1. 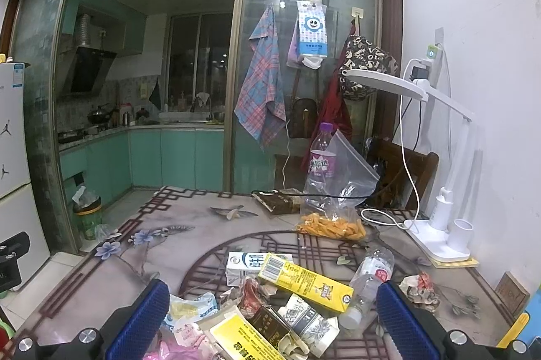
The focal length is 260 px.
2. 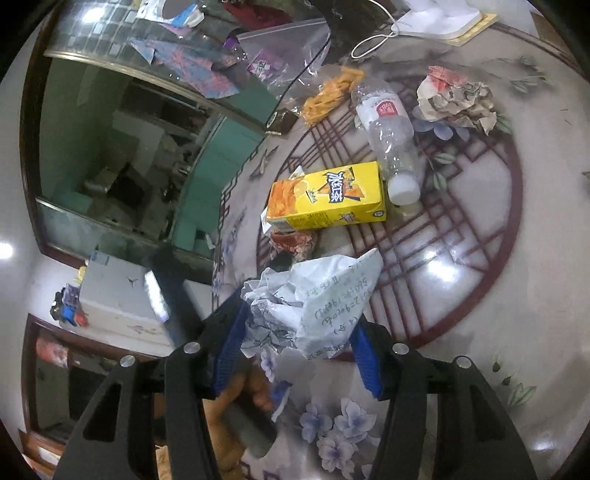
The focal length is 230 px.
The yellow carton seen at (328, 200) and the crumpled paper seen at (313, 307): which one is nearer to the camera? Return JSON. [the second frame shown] {"result": "crumpled paper"}
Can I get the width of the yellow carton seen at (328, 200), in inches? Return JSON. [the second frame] {"result_in": 2.5}
